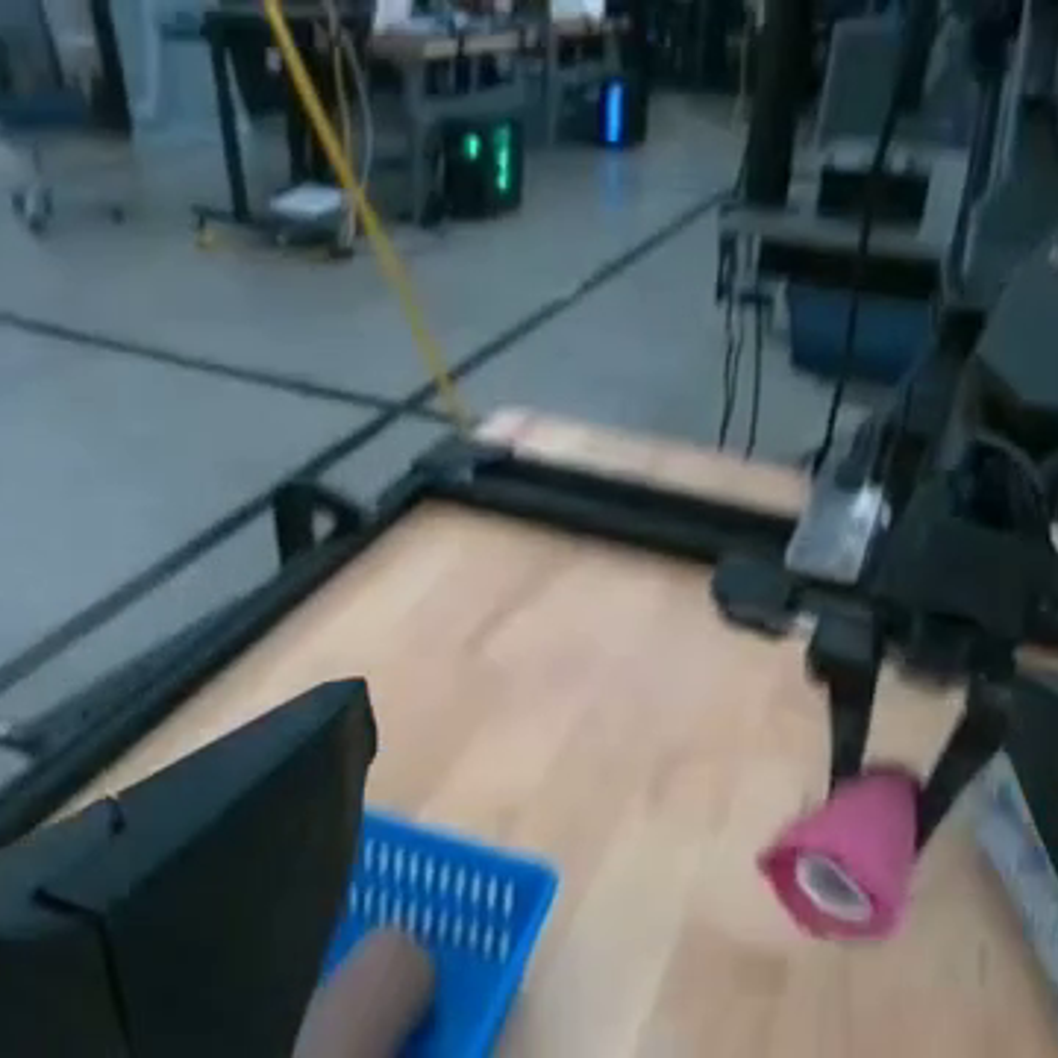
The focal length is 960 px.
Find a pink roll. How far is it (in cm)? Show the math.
Position in the image: (839, 862)
Endpoints: (791, 916), (915, 821)
Apparent size = √((915 − 791)² + (916 − 821)²) = 156 px
Physical size ≈ 5.4 cm
Depth = focal length × physical size ÷ apparent size = 960 × 5.4 ÷ 156 = 33.2 cm
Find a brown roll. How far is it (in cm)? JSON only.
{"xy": [368, 1009], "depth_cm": 33.5}
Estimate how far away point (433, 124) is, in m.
4.65
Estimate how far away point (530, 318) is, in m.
3.57
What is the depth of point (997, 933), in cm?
42.1
